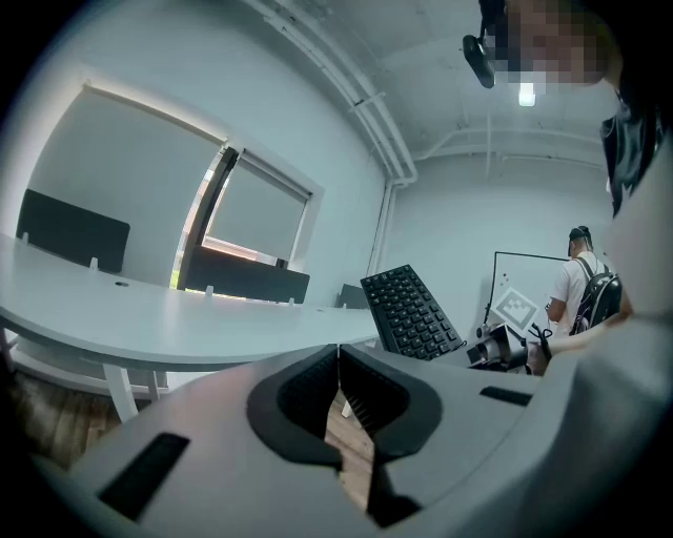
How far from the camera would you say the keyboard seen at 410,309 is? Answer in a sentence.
I'd estimate 10.7 inches.

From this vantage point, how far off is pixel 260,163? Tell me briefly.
Roughly 27.7 inches from the viewpoint.

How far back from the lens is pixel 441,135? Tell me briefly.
Approximately 50.3 inches.

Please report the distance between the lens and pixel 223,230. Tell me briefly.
Looks like 26.3 inches.

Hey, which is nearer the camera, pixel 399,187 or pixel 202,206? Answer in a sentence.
Pixel 202,206 is closer to the camera.

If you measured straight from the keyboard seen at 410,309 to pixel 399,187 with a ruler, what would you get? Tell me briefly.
Looks like 77.5 inches.

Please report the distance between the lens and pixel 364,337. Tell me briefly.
27.0 inches, roughly.

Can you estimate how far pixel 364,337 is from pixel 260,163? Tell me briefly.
approx 40.4 inches

